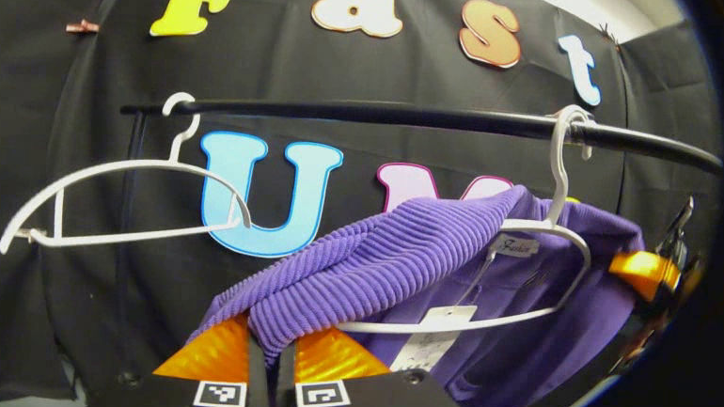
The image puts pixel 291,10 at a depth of 60 centimetres.
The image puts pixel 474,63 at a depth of 66 centimetres.
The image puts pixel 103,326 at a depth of 60 centimetres.
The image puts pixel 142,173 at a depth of 61 centimetres.
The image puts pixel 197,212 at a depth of 63 centimetres.
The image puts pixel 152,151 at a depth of 60 centimetres.
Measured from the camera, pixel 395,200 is 67 centimetres away.
